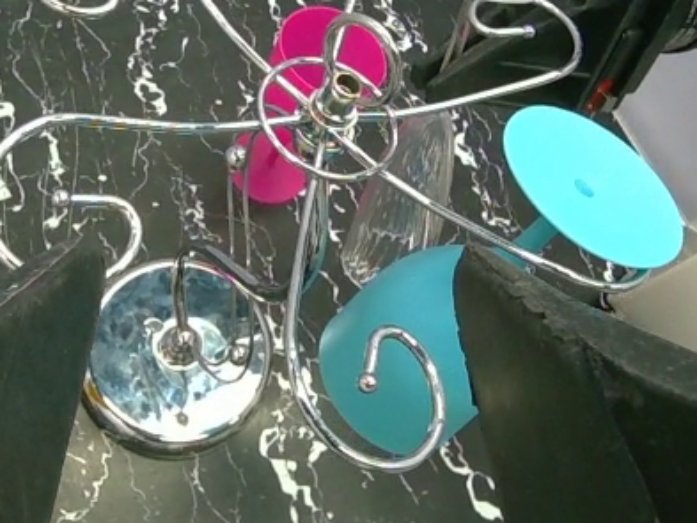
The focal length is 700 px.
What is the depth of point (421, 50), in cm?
77.1
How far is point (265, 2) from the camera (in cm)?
73.5
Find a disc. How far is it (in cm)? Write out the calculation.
Position in the image: (586, 179)
Edges: (513, 118), (673, 258)
Size in the image = √((673 − 513)² + (258 − 118)²) = 213 px
Actual size ≈ 7.3 cm
Depth = focal length × actual size ÷ size in the image = 700 × 7.3 ÷ 213 = 24.0 cm
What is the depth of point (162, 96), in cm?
63.5
